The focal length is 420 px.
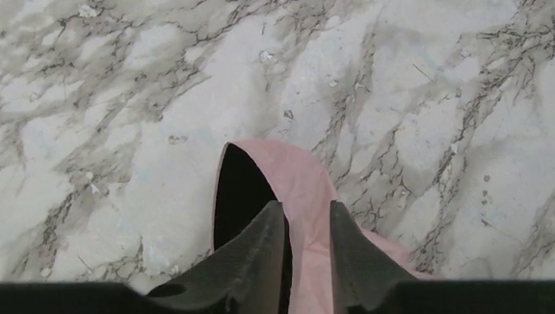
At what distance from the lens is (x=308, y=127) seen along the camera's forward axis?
30.6 centimetres

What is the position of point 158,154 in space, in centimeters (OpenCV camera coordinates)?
(-8.0, -0.2, 29.5)

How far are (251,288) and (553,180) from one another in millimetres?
339

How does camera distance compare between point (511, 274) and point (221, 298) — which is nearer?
point (221, 298)

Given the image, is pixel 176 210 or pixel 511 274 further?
pixel 511 274

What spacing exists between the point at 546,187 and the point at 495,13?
152 mm

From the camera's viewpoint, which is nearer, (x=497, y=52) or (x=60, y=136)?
(x=60, y=136)

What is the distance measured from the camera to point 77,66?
293 millimetres

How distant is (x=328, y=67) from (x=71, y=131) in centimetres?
18.0

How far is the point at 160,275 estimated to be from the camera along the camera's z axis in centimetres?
29.1

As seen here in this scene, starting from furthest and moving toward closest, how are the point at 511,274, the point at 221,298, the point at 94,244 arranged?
the point at 511,274 → the point at 94,244 → the point at 221,298

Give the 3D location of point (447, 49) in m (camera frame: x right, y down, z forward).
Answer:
(0.136, -0.086, 0.320)

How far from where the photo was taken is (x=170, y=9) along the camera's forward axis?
0.985 ft

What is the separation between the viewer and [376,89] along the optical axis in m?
0.312

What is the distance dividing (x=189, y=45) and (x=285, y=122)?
3.38 inches

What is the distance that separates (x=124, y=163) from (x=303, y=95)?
0.131m

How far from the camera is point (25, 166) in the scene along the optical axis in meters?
0.287

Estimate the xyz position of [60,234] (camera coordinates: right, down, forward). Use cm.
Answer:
(-13.9, 5.0, 28.7)

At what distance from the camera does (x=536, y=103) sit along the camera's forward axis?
1.068ft

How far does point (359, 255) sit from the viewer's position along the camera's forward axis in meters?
0.092

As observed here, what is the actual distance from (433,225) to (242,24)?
0.682 feet

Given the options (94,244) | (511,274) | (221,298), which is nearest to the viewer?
(221,298)

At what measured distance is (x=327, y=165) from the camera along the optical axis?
0.306 m
